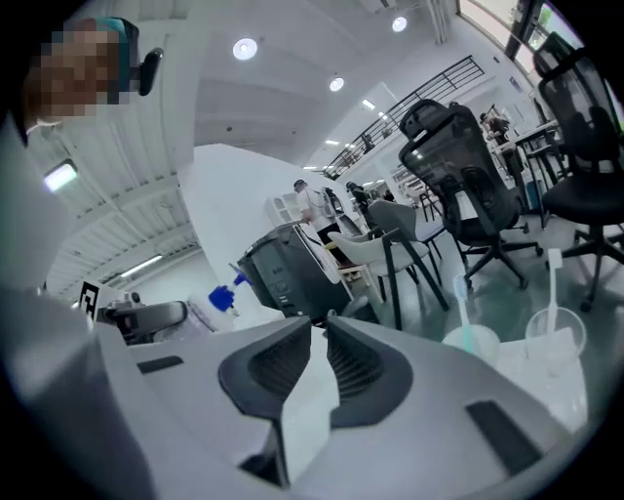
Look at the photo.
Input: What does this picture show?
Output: A fisheye view past a dark two-jawed gripper into a bright, white-walled workspace with office chairs, people in the background and toothbrushes standing in cups.
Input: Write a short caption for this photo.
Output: A gripper's wide-angle view of a bright, busy office.
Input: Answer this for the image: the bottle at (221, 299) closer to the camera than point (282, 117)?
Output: Yes.
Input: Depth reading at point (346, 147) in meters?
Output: About 5.51m.
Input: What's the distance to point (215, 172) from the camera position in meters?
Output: About 2.31m.
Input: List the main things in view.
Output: Gripper jaws, chairs, toothbrushes, cups, a bottle with a blue top, a dark bin-like box, people, ceiling lights, a railing
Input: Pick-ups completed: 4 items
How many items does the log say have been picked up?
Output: 4 items
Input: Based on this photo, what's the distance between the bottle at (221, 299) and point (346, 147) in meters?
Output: About 6.97m.
